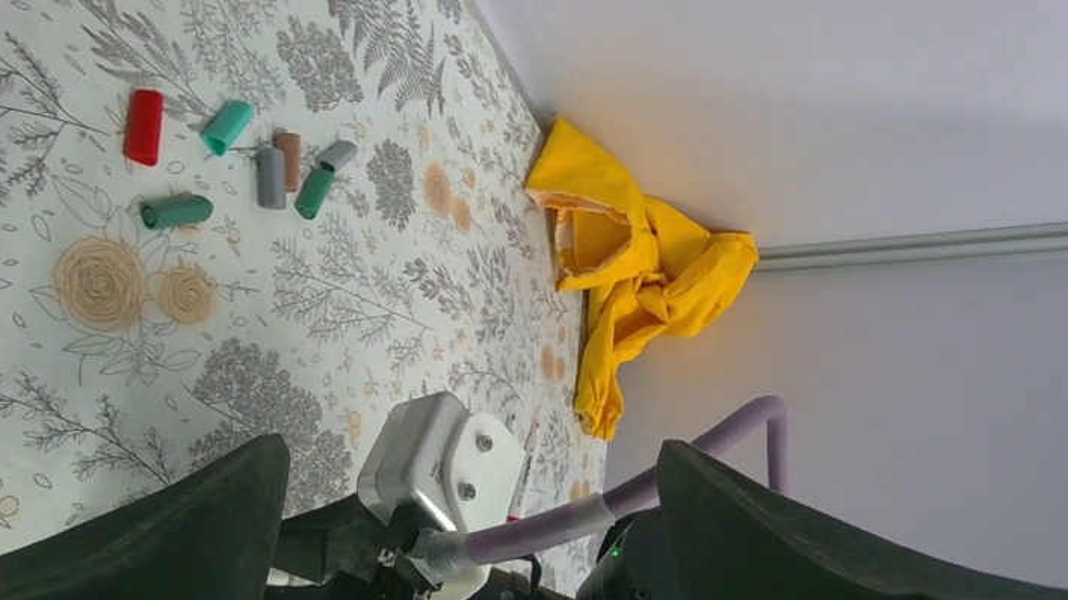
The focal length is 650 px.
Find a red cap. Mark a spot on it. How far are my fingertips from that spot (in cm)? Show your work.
Where the fingertips would meet: pixel (475, 451), depth ~ 14.9 cm
Red cap: pixel (141, 144), depth ~ 27.7 cm
Ahead = object depth - fingertip depth = 27.7 - 14.9 = 12.8 cm
Right of the fingertips ~ -14.6 cm
Down from the fingertips ~ -11.6 cm
Total distance = sqrt(ahead**2 + right**2 + down**2) = sqrt(12.8**2 + (-14.6)**2 + (-11.6)**2) = 22.6 cm
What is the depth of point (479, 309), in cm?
56.9
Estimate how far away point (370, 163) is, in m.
0.432
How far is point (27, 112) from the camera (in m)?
0.243
